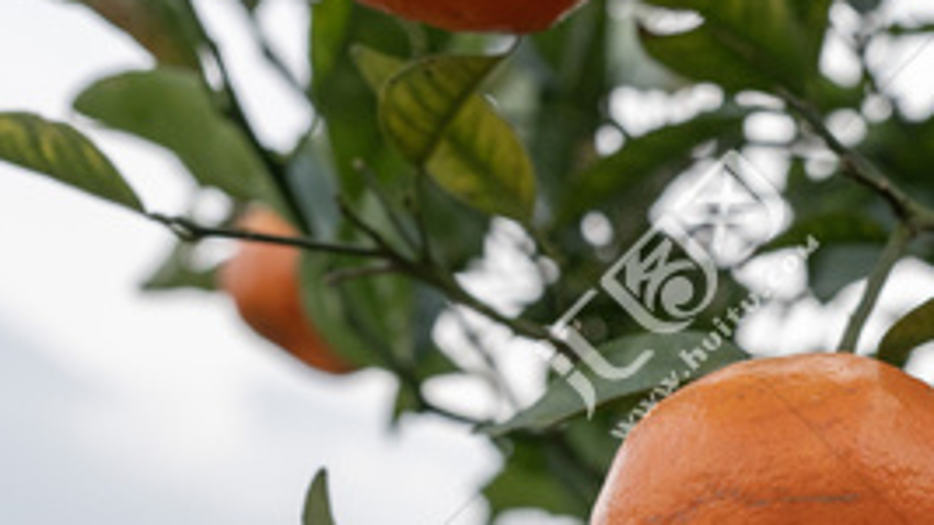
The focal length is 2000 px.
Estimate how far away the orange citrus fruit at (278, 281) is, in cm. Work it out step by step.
Edge pixels: (256, 205), (331, 375)
Actual size: about 7.3 cm
Size in the image = sqrt((331 - 256)^2 + (375 - 205)^2) = 186 px
Depth = focal length * actual size / size in the image = 2000 * 7.3 / 186 = 78.5 cm
